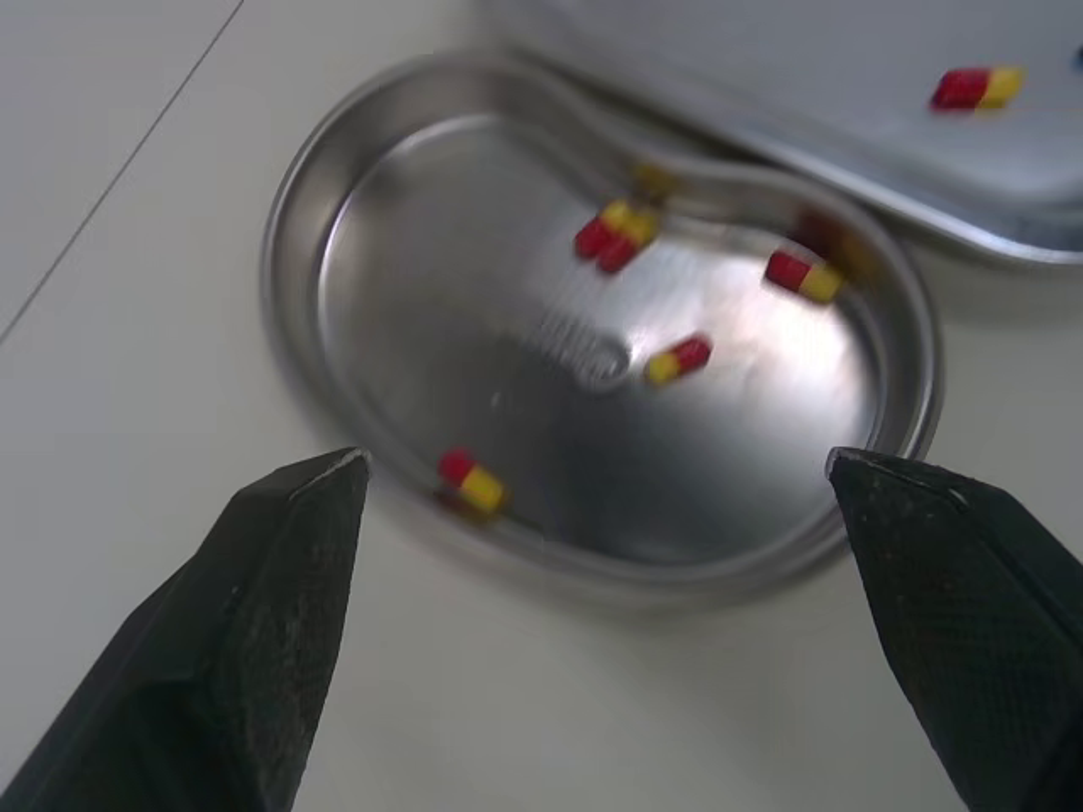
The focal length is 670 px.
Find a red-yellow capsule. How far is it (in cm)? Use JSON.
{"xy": [479, 489], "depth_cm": 17.6}
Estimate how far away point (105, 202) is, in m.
0.238
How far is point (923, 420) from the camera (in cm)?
14.7
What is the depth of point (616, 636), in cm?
16.5
